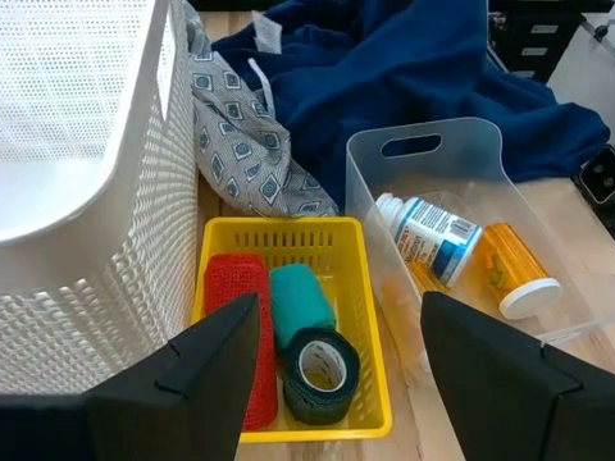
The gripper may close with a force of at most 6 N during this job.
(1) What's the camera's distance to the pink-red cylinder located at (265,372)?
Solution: ~246mm.
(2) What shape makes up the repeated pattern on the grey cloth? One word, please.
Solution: Diamonds
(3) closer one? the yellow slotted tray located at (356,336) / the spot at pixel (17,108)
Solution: The yellow slotted tray located at (356,336).
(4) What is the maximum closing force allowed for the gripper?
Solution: 6 N
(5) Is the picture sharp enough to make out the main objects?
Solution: Yes, the main objects are reasonably clear, though fine print is hard to read.
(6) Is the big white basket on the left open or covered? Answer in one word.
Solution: Open
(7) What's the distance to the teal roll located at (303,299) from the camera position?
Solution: ~282mm.
